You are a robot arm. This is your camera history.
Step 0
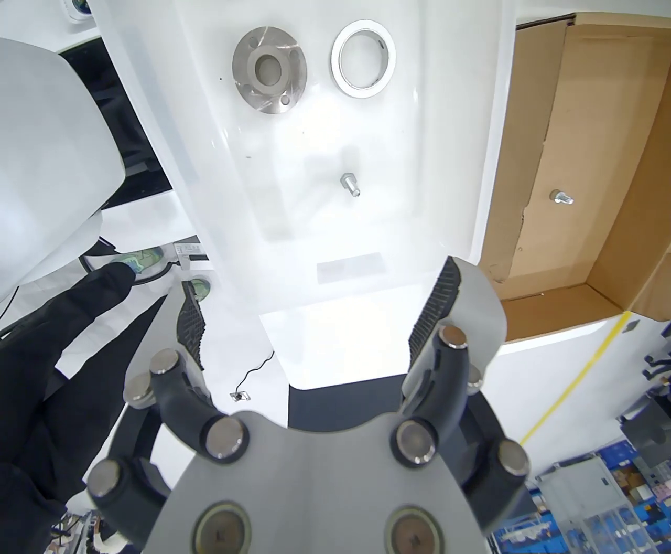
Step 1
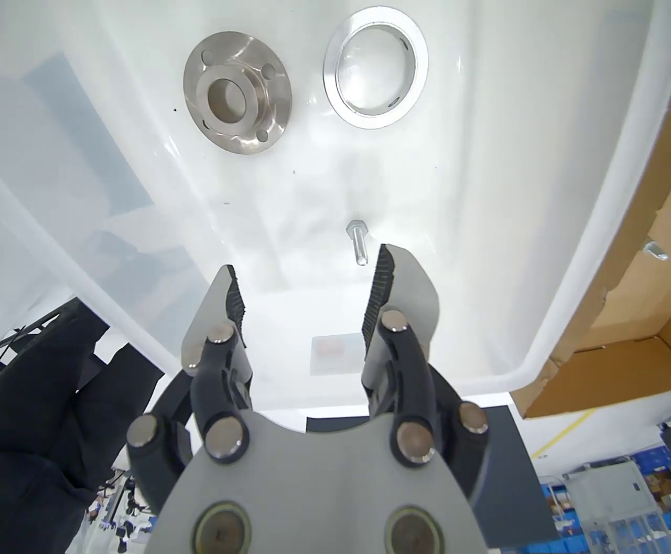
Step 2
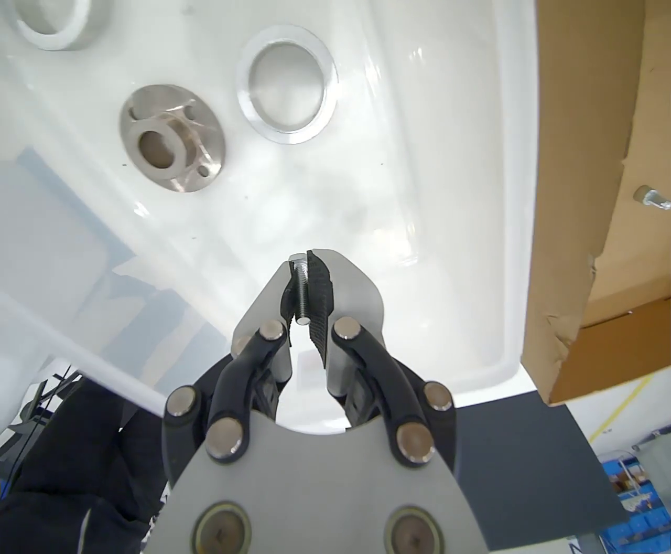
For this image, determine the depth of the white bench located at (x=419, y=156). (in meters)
0.148 metres
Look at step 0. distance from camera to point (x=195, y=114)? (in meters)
0.202 metres
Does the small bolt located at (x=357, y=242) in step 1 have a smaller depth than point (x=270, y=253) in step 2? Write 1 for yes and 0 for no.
1
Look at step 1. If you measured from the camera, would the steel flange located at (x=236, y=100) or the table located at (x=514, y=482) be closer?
The steel flange
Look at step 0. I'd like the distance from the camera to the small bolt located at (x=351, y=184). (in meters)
0.233 metres
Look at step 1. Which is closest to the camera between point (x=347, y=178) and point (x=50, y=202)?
Point (x=50, y=202)
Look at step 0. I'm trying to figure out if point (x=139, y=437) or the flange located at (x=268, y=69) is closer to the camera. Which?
Point (x=139, y=437)
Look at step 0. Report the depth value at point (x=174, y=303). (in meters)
0.101 metres
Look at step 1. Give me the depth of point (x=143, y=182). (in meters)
0.167 metres
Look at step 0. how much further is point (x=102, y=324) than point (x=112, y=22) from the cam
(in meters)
1.173 metres
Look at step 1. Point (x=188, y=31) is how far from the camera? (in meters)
0.115 metres
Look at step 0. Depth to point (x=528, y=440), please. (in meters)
2.908 metres
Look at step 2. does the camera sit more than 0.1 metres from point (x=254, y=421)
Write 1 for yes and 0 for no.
0
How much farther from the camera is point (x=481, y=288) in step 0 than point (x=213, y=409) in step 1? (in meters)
0.027 metres
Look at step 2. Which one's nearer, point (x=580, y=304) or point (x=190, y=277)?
Point (x=580, y=304)
